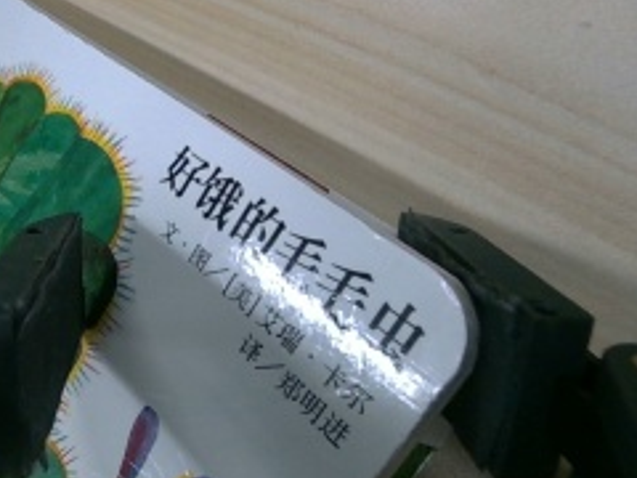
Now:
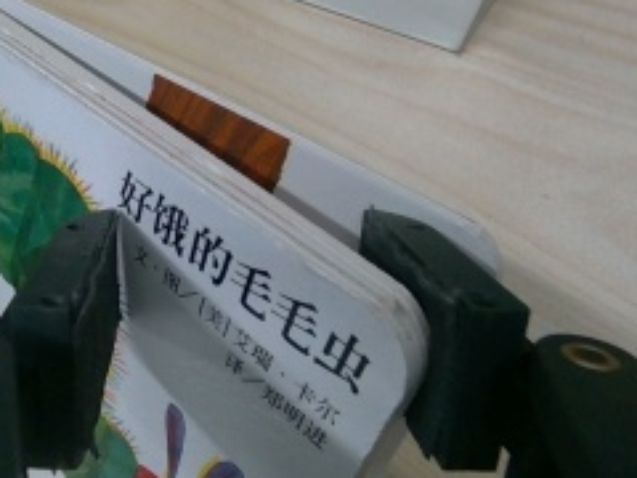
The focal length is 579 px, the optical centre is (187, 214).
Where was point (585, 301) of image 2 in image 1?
out of view
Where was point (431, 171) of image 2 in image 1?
[403, 17]
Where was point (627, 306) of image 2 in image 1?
out of view
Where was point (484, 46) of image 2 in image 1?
out of view
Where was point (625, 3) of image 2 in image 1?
out of view
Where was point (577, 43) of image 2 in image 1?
out of view
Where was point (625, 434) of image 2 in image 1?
on the gripper
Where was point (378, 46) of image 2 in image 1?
out of view
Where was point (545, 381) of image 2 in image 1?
on the gripper
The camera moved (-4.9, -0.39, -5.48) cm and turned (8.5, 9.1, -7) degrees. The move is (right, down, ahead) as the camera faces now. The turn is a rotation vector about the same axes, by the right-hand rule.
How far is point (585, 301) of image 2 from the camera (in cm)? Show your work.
Match in image 1: out of view, so can't triangulate
Depth by eye ≈ 15.5 cm
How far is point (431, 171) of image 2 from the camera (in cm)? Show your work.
Match in image 1: (403, 17)
Lens distortion: small
Corrected for the turn = (403, 17) rotated by (-8.5, -9.1, 7) degrees = (313, 135)
Shift in x = 313 − 431 = -118 px
Pixels from centre = 313 − 187 = 126 px
Depth = (focal length × move right − pixels from centre × move ahead) / shift = (579 × (-4.9) − 126 × (-5.48)) / (-118) = (-2837.1 − (-690.48)) / (-118) = -2146.62 / (-118) = 18.2 cm
